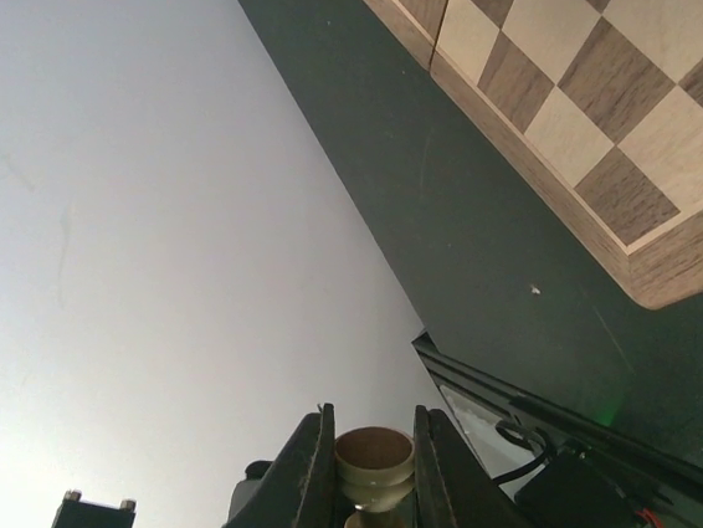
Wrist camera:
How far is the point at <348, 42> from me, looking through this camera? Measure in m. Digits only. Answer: 0.340
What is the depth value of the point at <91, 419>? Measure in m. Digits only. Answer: 0.529
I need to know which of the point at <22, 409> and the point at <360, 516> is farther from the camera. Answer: point at <22, 409>
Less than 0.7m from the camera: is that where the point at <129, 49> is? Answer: yep
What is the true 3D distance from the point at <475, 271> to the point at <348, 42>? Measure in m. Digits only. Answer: 0.190
